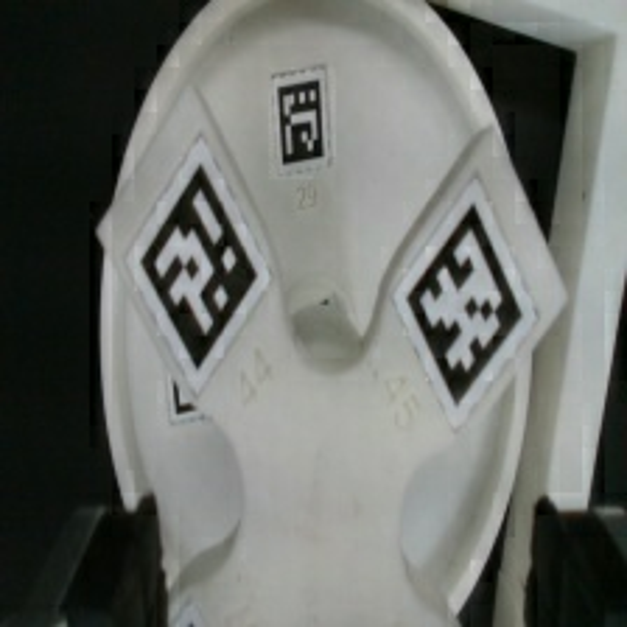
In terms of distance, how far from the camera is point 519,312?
4.20 inches

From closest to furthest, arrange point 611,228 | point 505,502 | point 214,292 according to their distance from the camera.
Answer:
point 214,292, point 611,228, point 505,502

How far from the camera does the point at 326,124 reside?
0.210m

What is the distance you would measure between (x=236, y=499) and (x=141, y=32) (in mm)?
137

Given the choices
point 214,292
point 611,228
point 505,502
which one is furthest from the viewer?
point 505,502

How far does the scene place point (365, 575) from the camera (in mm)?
112

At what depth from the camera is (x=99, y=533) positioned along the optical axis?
7.3 centimetres

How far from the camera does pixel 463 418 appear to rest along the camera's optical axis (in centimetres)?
10.9

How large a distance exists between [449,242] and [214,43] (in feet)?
0.446

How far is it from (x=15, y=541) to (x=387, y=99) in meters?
0.232

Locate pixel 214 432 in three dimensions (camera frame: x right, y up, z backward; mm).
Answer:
(-53, -35, -225)

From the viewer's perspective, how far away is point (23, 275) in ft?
0.726

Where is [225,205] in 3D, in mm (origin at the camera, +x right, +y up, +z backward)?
(-22, 14, -106)

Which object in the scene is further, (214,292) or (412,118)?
(412,118)

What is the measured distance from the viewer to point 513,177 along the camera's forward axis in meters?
0.104

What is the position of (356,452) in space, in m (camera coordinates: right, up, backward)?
(0.010, -0.020, -0.110)

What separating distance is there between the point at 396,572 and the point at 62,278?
189 millimetres

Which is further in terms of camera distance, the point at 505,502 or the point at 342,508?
the point at 505,502

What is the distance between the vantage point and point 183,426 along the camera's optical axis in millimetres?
224

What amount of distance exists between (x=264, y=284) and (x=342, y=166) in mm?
114

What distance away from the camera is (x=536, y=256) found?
0.106 meters

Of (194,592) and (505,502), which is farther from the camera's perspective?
(505,502)

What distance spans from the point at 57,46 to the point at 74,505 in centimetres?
13.0
